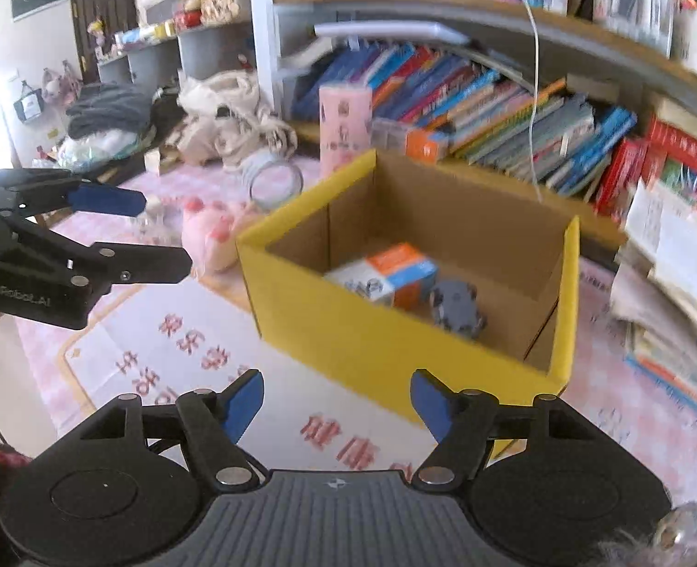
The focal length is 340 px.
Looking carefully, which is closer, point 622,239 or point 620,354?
point 620,354

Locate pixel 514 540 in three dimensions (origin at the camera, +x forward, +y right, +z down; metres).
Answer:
(0.035, 0.025, 0.037)

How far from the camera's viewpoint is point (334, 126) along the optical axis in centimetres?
48.2

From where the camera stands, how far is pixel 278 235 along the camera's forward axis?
0.913ft

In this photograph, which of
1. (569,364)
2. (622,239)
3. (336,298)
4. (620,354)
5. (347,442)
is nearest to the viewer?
(569,364)

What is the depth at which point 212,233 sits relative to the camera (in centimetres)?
34.8

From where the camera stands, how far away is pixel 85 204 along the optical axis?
0.558ft

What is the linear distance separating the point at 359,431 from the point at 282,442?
0.062 metres

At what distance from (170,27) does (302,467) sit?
110.8 centimetres

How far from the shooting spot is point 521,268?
1.160ft

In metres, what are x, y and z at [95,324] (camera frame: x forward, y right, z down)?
(0.330, -0.302, 0.047)

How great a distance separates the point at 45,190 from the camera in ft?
0.458

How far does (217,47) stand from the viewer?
0.818m

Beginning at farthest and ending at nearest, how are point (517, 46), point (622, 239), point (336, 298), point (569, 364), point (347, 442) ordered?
point (517, 46) → point (622, 239) → point (347, 442) → point (336, 298) → point (569, 364)

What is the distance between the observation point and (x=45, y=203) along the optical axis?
14.2 centimetres

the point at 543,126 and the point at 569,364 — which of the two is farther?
the point at 543,126

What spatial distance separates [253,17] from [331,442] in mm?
699

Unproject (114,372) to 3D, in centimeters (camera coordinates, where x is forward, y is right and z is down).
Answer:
(28.5, -23.8, 8.9)

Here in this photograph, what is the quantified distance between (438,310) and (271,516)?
0.271 meters

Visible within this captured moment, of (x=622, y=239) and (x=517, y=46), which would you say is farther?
(x=517, y=46)

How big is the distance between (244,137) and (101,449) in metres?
0.645

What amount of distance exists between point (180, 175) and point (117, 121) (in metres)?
0.238

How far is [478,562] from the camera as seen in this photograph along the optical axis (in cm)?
3.3
